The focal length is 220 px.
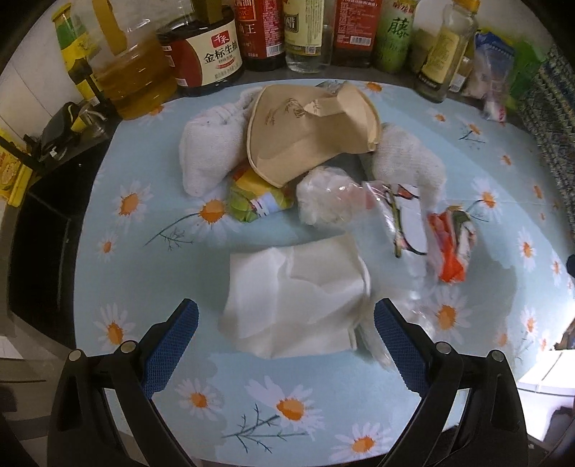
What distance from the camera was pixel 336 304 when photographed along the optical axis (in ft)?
0.394

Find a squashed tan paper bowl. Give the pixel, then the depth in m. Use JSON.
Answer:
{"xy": [309, 133], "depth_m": 0.124}

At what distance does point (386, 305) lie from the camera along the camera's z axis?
0.099m

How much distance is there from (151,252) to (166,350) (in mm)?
132

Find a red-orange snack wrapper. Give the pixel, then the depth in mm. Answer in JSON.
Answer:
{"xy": [451, 248], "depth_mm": 136}

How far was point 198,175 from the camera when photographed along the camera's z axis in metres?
0.152

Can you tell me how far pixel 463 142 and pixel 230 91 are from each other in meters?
0.319

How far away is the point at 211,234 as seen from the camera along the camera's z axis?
17.9cm

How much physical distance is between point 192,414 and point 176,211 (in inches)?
7.31

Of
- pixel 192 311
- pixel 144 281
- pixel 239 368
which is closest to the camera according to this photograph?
pixel 192 311

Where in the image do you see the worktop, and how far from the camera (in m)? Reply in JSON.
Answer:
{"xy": [119, 259], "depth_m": 0.175}

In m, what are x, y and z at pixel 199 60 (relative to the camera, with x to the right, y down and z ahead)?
(-0.107, -0.215, 0.185)

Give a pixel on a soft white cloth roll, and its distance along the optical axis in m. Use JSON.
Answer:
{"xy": [212, 151], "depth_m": 0.140}

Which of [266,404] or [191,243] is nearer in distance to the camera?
[266,404]

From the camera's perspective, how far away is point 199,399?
137 millimetres

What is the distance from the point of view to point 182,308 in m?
0.095

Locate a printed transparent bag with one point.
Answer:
(406, 223)

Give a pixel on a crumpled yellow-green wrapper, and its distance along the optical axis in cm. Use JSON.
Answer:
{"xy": [255, 203], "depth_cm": 15.7}

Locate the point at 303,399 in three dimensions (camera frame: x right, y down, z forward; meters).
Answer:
(0.011, 0.122, 0.138)

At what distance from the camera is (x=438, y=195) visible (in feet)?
0.391

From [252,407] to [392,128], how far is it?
238mm

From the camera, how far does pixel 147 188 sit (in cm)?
19.7

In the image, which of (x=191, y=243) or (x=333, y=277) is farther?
(x=191, y=243)
